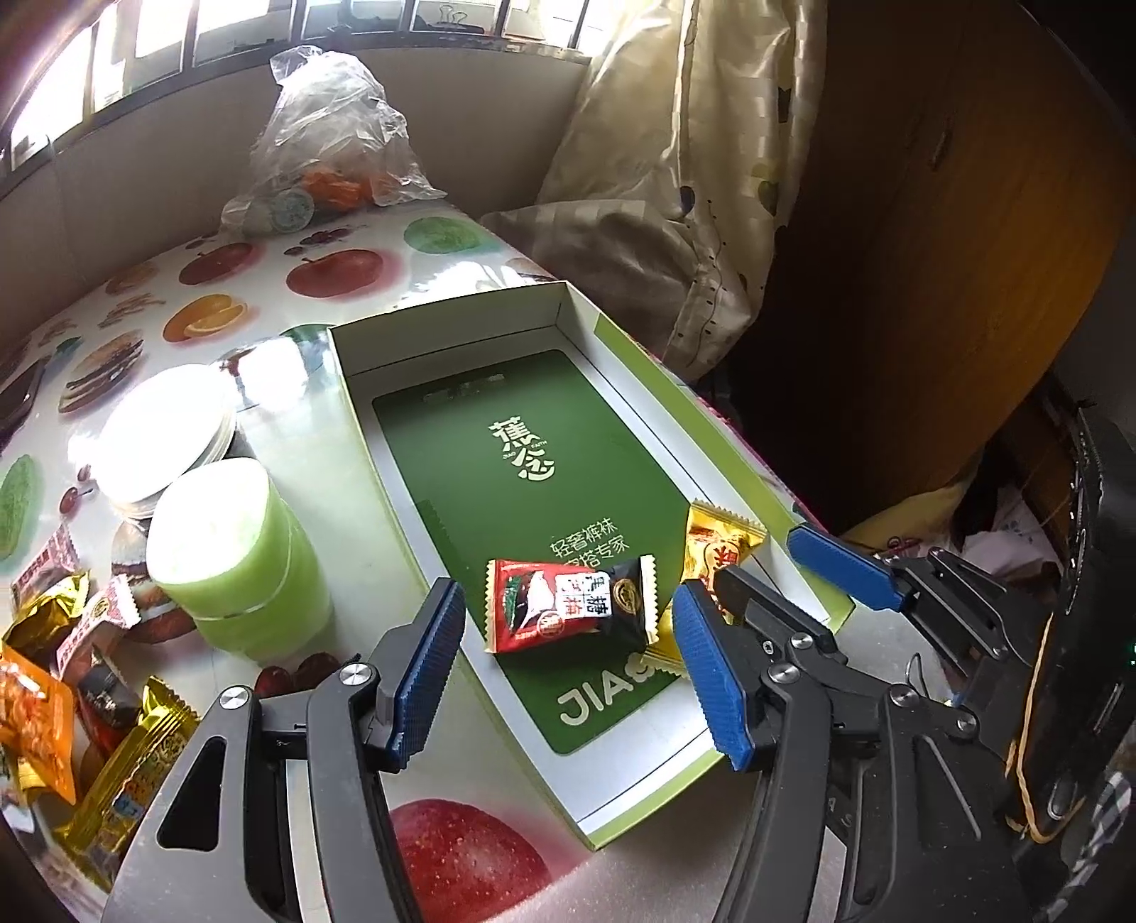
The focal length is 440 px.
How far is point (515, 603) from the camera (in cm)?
15.9
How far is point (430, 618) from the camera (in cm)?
9.7
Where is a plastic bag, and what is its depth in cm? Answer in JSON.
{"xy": [333, 148], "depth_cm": 27.8}
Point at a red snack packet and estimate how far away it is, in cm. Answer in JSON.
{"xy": [534, 603], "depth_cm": 15.7}
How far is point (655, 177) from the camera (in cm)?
53.7
